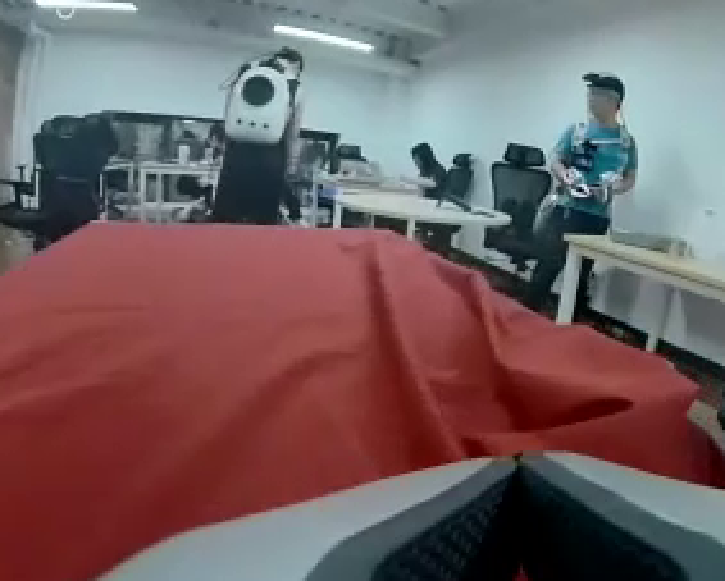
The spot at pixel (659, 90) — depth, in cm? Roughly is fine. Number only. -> 169
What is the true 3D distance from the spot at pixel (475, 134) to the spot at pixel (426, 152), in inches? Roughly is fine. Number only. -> 24
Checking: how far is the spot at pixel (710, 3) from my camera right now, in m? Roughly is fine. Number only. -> 1.23
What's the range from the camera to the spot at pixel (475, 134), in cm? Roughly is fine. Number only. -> 374
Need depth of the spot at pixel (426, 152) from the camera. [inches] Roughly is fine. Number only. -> 144
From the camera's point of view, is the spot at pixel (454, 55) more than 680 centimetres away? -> No
